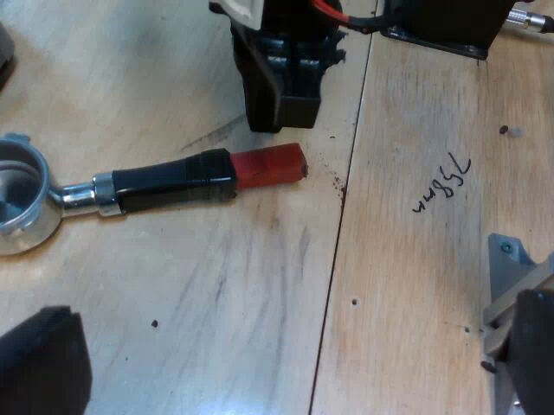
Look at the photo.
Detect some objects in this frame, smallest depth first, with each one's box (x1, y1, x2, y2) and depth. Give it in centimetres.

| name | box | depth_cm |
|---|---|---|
| black plastic part | [231, 0, 345, 132] | 24.9 |
| portafilter with black handle | [0, 133, 307, 255] | 27.8 |
| black plastic part | [113, 149, 236, 213] | 31.8 |
| grey metal bracket | [483, 234, 554, 415] | 34.0 |
| black plastic part | [382, 0, 516, 60] | 43.4 |

